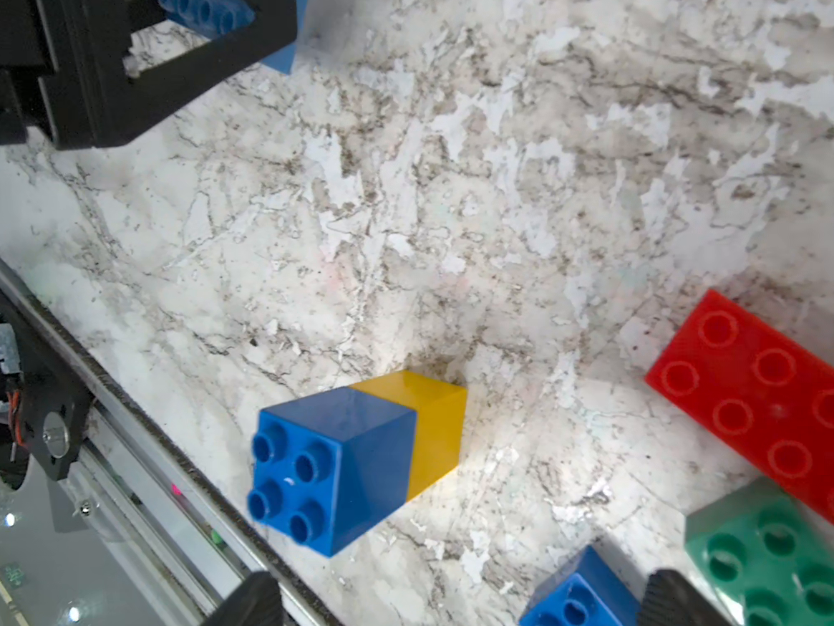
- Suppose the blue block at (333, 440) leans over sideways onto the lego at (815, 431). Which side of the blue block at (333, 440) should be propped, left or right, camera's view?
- Right
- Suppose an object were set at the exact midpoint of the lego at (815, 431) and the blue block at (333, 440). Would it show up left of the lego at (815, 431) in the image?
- Yes
